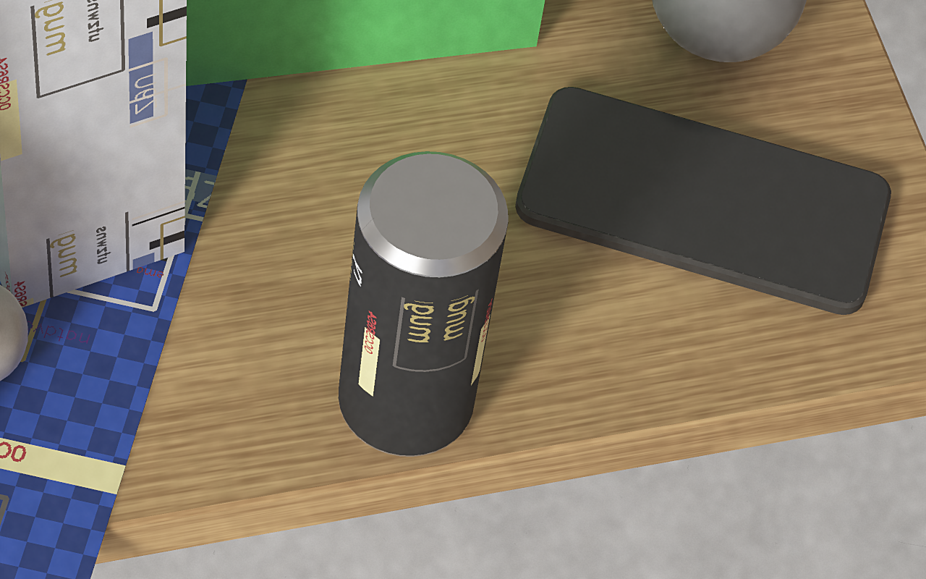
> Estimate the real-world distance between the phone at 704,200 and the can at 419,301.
20.6 cm
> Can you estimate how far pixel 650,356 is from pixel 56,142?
25.5 cm
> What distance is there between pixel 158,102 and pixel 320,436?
14.7 cm
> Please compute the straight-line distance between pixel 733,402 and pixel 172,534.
22.6 cm
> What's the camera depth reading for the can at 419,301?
93.7 cm
